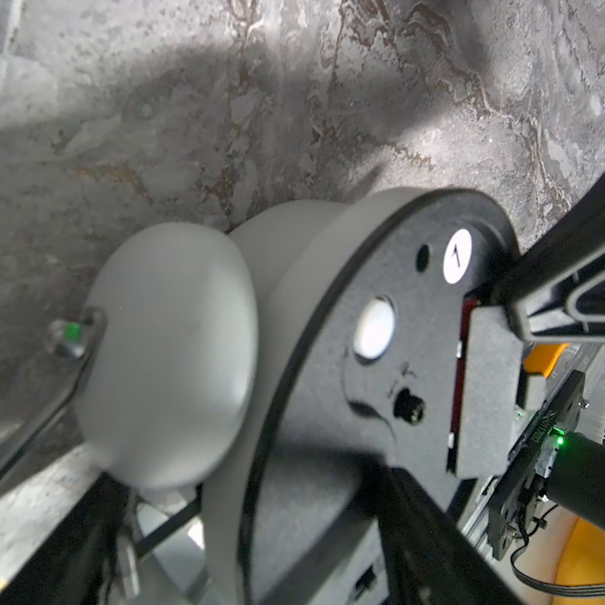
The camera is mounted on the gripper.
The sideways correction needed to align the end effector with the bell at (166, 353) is 1.5 centimeters to the left.
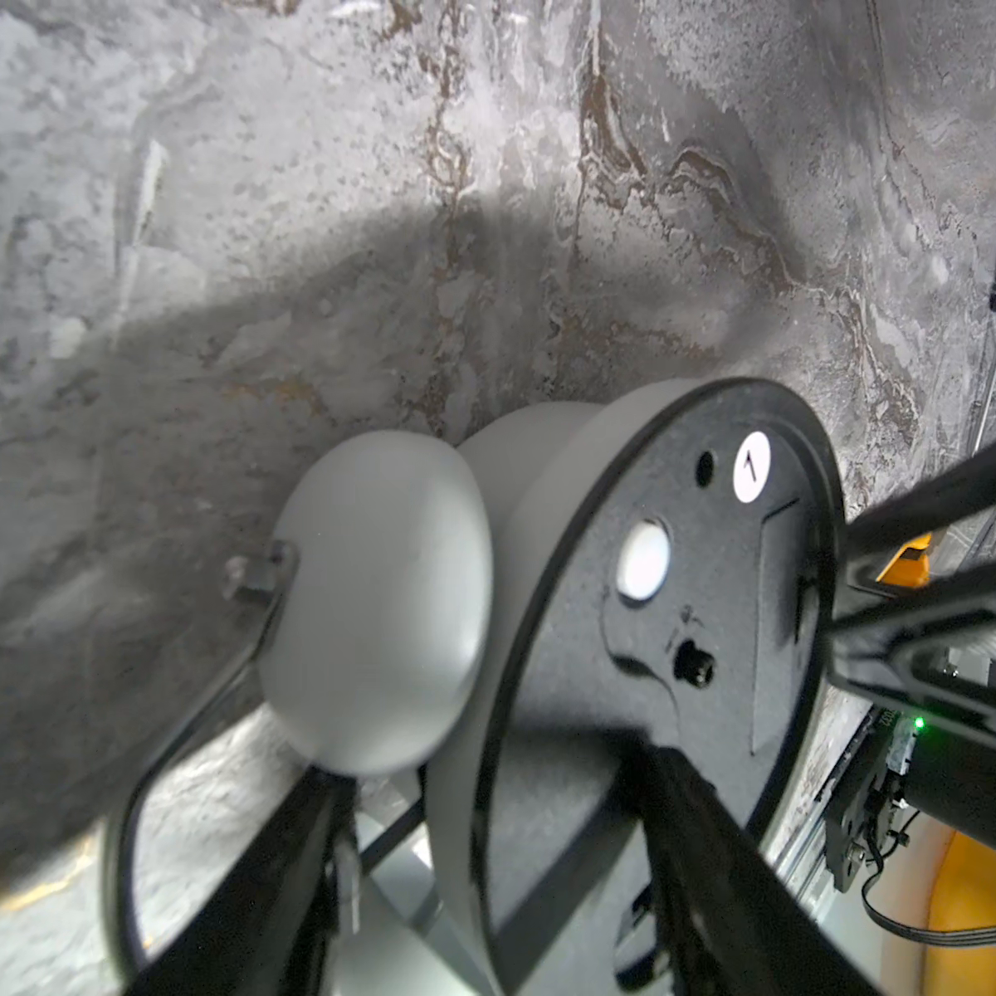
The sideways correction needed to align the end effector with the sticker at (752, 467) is 4.5 centimeters to the right.
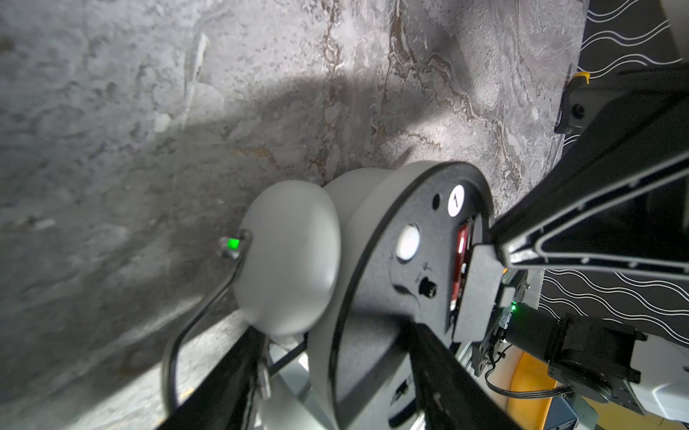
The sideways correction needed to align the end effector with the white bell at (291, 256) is 1.3 centimeters to the left.
